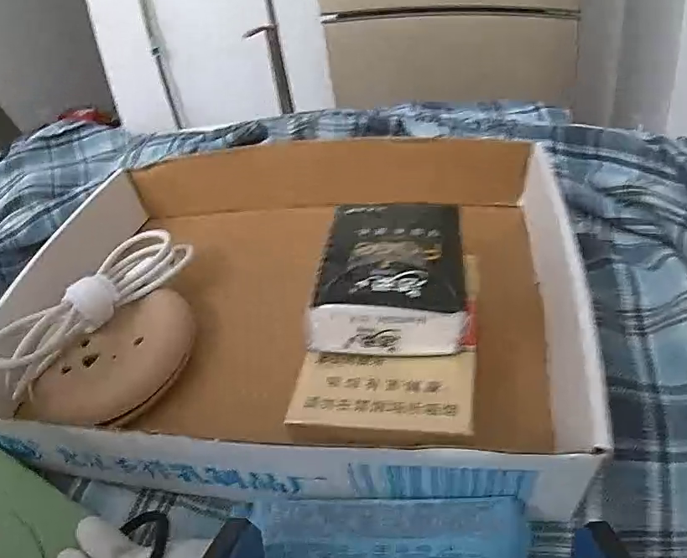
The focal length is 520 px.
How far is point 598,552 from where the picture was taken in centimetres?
7.9

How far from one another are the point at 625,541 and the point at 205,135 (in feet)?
1.237

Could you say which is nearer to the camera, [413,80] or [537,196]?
[537,196]

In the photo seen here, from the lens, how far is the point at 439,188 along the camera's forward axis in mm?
267

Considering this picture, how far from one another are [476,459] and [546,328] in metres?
0.094

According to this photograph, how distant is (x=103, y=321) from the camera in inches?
8.03

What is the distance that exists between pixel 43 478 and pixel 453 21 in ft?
3.420

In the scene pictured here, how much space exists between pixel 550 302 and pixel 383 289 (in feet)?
0.240

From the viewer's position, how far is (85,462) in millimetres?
155

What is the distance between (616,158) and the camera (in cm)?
26.7

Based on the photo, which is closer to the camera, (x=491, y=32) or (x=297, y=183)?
(x=297, y=183)

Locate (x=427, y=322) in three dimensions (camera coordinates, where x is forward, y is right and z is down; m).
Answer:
(0.151, 0.025, 0.013)

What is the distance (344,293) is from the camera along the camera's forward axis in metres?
0.156

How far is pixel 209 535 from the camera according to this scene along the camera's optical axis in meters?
0.147

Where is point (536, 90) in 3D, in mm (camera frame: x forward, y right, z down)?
(1002, 390, -421)

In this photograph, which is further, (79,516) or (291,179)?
(291,179)

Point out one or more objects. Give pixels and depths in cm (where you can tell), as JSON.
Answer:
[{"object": "coiled white cable", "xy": [78, 319]}, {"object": "open cardboard box", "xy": [279, 478], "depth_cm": 13.4}, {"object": "beige round case", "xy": [137, 361], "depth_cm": 19.2}]

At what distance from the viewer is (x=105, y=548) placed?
13.0 centimetres
